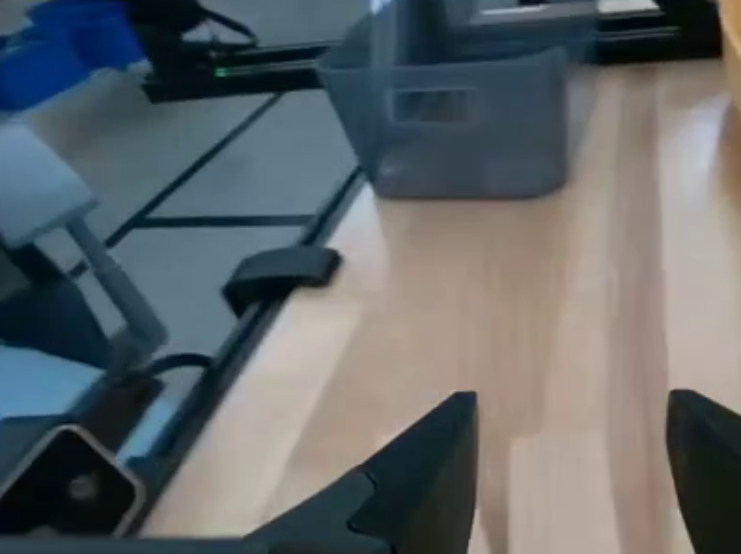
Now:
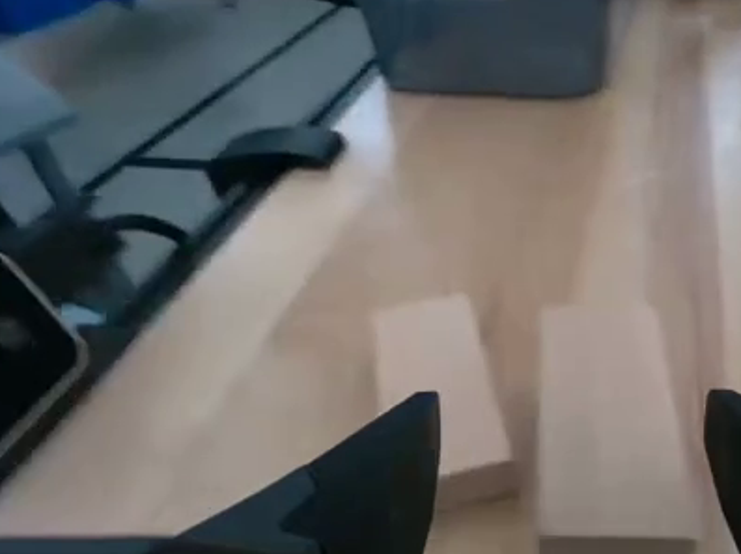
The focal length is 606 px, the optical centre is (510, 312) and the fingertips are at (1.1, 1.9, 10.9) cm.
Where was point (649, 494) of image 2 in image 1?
out of view
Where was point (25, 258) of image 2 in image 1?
[89, 418]
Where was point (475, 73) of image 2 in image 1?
[452, 181]
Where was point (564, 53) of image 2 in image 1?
[529, 159]
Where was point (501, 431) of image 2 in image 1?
[484, 545]
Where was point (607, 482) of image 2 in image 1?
out of view
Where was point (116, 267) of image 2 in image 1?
[157, 405]
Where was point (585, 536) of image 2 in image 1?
out of view
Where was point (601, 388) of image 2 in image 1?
[559, 510]
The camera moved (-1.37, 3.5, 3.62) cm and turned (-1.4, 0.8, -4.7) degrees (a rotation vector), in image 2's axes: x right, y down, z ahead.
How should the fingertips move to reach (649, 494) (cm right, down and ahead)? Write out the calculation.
In image 1: out of view, so can't triangulate
Depth by eye ≈ 11.4 cm
Right of the camera = (x − centre x) × depth ÷ focal length = (649 − 510) × 11.4 ÷ 606 = 2.6 cm
Down from the camera = (y − centre y) × depth ÷ focal length = (494 − 312) × 11.4 ÷ 606 = 3.4 cm
Offset = (right, down, depth) − fingertips = (2.6, 3.4, 11.4) − (1.1, 1.9, 10.9) = (1.5, 1.5, 0.5) cm
Between the fingers? maybe
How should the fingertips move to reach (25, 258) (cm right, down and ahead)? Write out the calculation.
In image 1: (89, 418)
Lens distortion: small
With the camera's turn undone = (89, 418) rotated by (1.4, -0.8, 4.7) degrees = (71, 368)
Parallax in y = 368 − 258 = 110 px
Pixels from centre = 368 − 312 = 56 px
Depth = (focal length × move down − pixels from centre × move ahead) ÷ parallax = (606 × 3.5 − 56 × 3.62) ÷ 110 = (2121 − 202.72) ÷ 110 = 1918.28 ÷ 110 = 17.4 cm
Right of the camera ≈ -14.1 cm
Down from the camera ≈ -1.6 cm
Offset = (right, down, depth) − fingertips = (-14.1, -1.6, 17.4) − (1.1, 1.9, 10.9) = (-15.2, -3.5, 6.5) cm
Between the fingers? no
